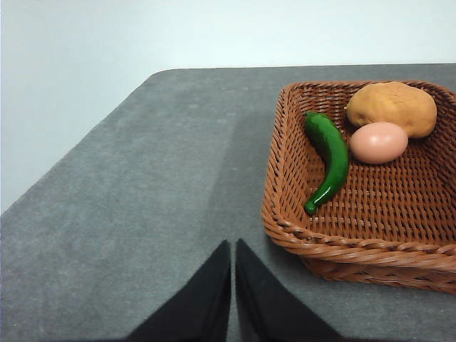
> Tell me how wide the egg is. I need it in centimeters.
5.7 cm or so.
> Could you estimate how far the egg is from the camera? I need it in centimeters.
Maybe 32.7 cm.
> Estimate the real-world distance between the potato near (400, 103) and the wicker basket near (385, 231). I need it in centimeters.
Just about 15.6 cm.
